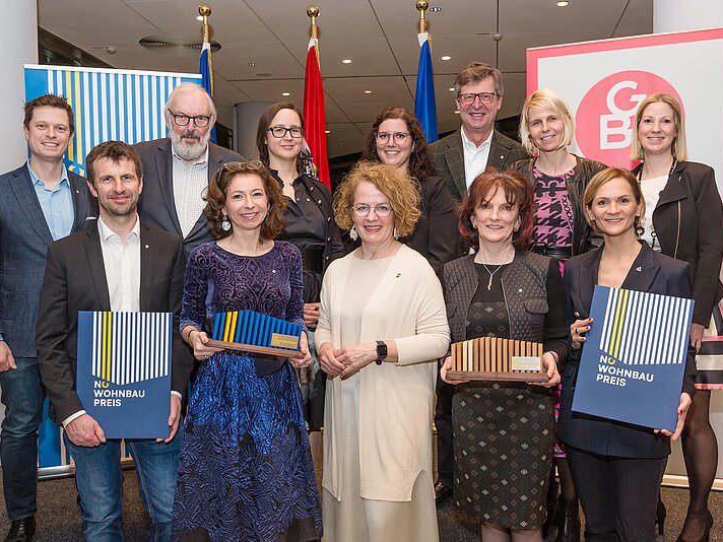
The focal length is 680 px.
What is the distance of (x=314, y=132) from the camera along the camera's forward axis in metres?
6.25

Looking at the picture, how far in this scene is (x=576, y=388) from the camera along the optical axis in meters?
2.39

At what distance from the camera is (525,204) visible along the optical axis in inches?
105

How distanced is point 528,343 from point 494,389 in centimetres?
31

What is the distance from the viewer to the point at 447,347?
8.73ft

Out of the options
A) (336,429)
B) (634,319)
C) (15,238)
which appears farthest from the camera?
(15,238)

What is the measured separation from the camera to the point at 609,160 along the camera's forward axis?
4243 mm

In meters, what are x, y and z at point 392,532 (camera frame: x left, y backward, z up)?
(-0.12, -2.60, -1.00)

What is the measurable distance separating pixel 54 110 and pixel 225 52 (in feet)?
20.8

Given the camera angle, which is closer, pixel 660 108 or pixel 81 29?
pixel 660 108

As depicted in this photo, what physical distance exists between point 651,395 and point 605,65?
104 inches

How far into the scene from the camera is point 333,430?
275cm

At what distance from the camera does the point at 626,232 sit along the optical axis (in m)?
2.54

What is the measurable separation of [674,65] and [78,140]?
382cm

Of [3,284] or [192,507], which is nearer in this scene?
[192,507]

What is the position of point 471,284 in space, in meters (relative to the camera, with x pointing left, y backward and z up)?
(-0.43, -2.67, -0.05)

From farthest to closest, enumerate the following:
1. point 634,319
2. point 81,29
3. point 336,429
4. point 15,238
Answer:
point 81,29
point 15,238
point 336,429
point 634,319

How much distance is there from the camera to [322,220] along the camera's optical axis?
3.29 meters

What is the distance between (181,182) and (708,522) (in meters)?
3.08

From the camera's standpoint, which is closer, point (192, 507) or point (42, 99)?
point (192, 507)

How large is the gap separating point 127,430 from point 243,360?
50 cm

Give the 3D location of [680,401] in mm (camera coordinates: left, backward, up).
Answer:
(-1119, -2373, -457)

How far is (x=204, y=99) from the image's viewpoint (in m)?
3.41
